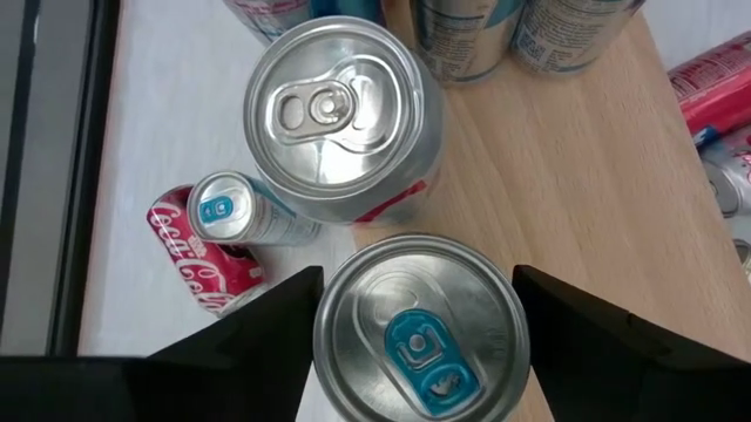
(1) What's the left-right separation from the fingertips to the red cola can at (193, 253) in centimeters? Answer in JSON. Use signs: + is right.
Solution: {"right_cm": -17.5}
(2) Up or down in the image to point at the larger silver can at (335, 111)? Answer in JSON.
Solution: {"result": "up"}
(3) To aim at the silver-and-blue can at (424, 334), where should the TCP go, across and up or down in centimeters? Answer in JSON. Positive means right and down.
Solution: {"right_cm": 0.1, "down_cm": 0.2}
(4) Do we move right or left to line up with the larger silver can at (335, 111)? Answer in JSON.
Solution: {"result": "left"}
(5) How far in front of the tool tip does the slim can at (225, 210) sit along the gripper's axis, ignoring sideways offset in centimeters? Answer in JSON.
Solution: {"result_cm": 14.7}
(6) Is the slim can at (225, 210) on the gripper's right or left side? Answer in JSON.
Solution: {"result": "left"}
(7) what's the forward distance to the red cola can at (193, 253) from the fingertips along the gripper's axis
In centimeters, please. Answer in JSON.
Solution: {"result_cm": 20.5}
